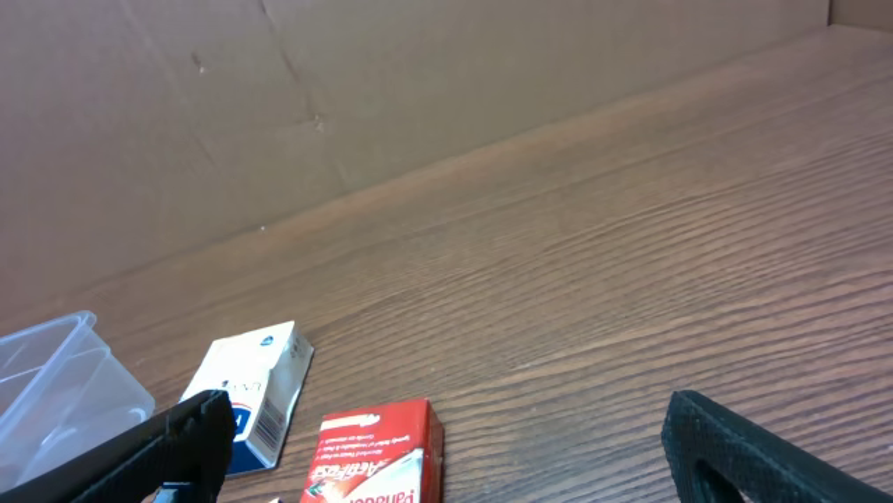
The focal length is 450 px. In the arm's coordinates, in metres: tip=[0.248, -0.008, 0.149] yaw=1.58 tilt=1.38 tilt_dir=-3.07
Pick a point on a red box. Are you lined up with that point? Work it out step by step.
Red box: pixel (371, 454)
Where the gripper would land, going straight down: below the picture
Gap right in the picture ≈ -0.084 m
Gap up in the picture ≈ 0.079 m
Picture right, in the arm's axes = (cos(yaw), sin(yaw)) = (cos(1.58), sin(1.58)) = (-0.009, 1.000)
Picture up, in the arm's axes = (-sin(yaw), cos(yaw)) = (-1.000, -0.009)
Move = gap right × picture right + gap up × picture up = -0.084 × (-0.009, 1.000) + 0.079 × (-1.000, -0.009) = (-0.078, -0.085) m
Goal = tip + move = (0.248, -0.008) + (-0.078, -0.085) = (0.170, -0.093) m
Length of the move = √((-0.078)² + (-0.085)²) = 0.115 m
Lined up (within 0.02 m)? 0.115 ≥ 0.02, so no
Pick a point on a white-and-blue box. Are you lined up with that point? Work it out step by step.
White-and-blue box: pixel (251, 377)
Where the gripper would land, going straight down: below the picture
Gap right in the picture ≈ -0.184 m
Gap up in the picture ≈ 0.149 m
Picture right, in the arm's axes = (cos(yaw), sin(yaw)) = (cos(1.58), sin(1.58)) = (-0.009, 1.000)
Picture up, in the arm's axes = (-sin(yaw), cos(yaw)) = (-1.000, -0.009)
Move = gap right × picture right + gap up × picture up = -0.184 × (-0.009, 1.000) + 0.149 × (-1.000, -0.009) = (-0.147, -0.185) m
Goal = tip + move = (0.248, -0.008) + (-0.147, -0.185) = (0.101, -0.193) m
Length of the move = √((-0.147)² + (-0.185)²) = 0.236 m
Lined up (within 0.02 m)? 0.236 ≥ 0.02, so no
